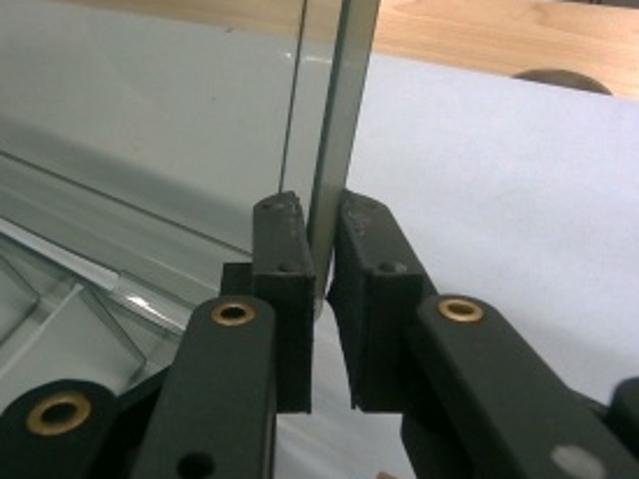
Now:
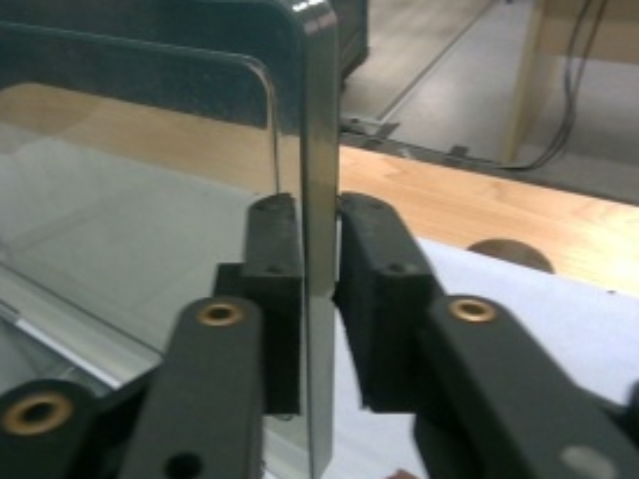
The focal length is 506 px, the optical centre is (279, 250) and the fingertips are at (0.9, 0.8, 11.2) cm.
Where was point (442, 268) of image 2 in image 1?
[471, 99]
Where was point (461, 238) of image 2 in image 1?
[494, 68]
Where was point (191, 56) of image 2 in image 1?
out of view
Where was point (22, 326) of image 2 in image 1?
out of view
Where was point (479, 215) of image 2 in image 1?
[516, 42]
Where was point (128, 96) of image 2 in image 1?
out of view
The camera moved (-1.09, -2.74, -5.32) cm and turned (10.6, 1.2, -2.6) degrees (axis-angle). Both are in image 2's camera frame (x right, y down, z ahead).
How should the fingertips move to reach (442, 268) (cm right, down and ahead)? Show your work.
Same point in image 1: (471, 99)
Lens distortion: small
Corrected for the turn = (471, 99) rotated by (-10.6, -1.2, 2.6) degrees = (457, 206)
Disparity in y = 206 - 268 = -62 px
Pixels from centre = 206 - 250 = -44 px
Depth = (focal length * move down - pixels from centre * move ahead) / disparity = (506 * (-2.74) - (-44) * (-5.32)) / (-62) = (-1386.44 - 234.08) / (-62) = -1620.52 / (-62) = 26.1 cm
Right of the camera = (x - centre x) * depth / focal length = (442 - 279) * 26.1 / 506 = 8.4 cm
Down from the camera = (y - centre y) * depth / focal length = (268 - 250) * 26.1 / 506 = 0.9 cm
From the fingertips = (right, down, depth) - fingertips = (8.4, 0.9, 26.1) - (0.9, 0.8, 11.2) = (7.5, 0.1, 14.9) cm
If I closed now, would that point be between the fingertips? no
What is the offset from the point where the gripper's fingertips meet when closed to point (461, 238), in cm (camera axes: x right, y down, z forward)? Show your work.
Same point in image 1: (494, 68)
Lens distortion: small
Corrected for the turn = (494, 68) rotated by (-10.6, -1.2, 2.6) degrees = (478, 178)
Disparity in y = 178 - 238 = -60 px
Pixels from centre = 178 - 250 = -72 px
Depth = (focal length * move down - pixels from centre * move ahead) / disparity = (506 * (-2.74) - (-72) * (-5.32)) / (-60) = (-1386.44 - 383.04) / (-60) = -1769.48 / (-60) = 29.5 cm
Right of the camera = (x - centre x) * depth / focal length = (461 - 279) * 29.5 / 506 = 10.6 cm
Down from the camera = (y - centre y) * depth / focal length = (238 - 250) * 29.5 / 506 = -0.7 cm
From the fingertips = (right, down, depth) - fingertips = (10.6, -0.7, 29.5) - (0.9, 0.8, 11.2) = (9.7, -1.5, 18.3) cm
If I closed now, would that point be between the fingertips? no
